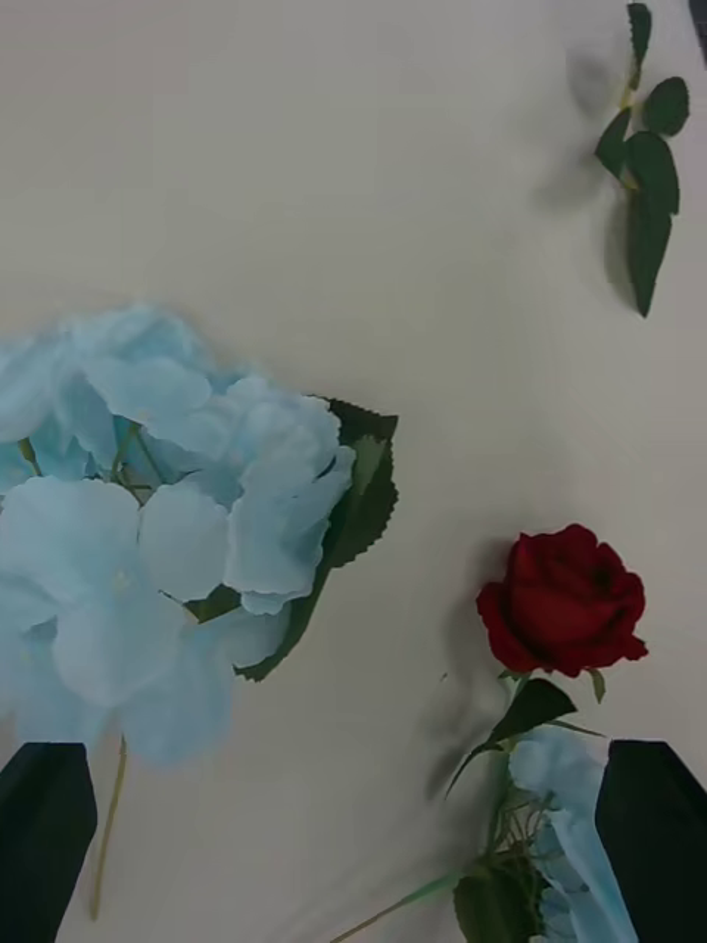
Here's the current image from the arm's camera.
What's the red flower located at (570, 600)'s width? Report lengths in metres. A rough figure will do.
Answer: 0.09 metres
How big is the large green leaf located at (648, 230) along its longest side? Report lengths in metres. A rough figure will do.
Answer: 0.06 metres
